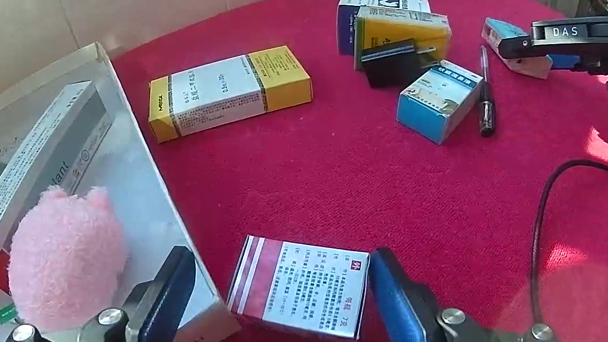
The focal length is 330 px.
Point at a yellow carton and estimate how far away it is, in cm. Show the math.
Pixel: (225, 91)
Edge pixels: (149, 113), (304, 70)
Size in pixels = sqrt((304 - 149)**2 + (113 - 70)**2) = 161 px
True size ~ 11.5 cm
Distance from the camera = focal length * true size / size in pixels = 330 * 11.5 / 161 = 23.6 cm
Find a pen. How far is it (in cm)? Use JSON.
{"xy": [487, 101], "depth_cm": 20.9}
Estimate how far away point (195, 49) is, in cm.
32.3
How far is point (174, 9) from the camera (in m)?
0.357
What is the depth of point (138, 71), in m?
0.308
